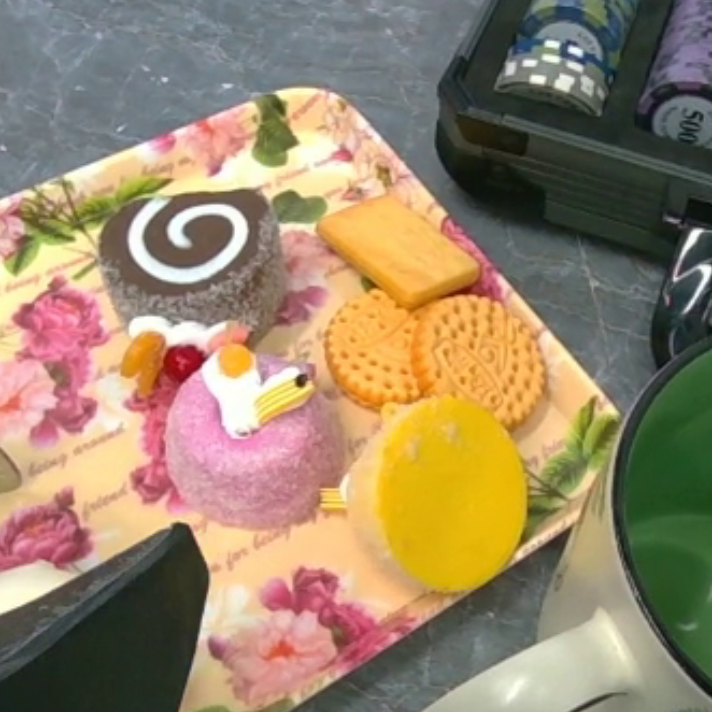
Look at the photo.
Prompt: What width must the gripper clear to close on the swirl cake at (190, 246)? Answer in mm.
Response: about 57 millimeters

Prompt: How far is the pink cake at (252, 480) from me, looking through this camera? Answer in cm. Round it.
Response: about 27 centimeters

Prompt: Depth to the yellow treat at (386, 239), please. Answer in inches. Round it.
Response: about 13 inches

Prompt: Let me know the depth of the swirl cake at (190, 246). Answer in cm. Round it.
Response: about 30 centimeters

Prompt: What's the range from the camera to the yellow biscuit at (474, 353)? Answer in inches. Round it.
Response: about 12 inches

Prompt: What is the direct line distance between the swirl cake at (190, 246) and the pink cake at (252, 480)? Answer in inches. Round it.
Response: about 3 inches

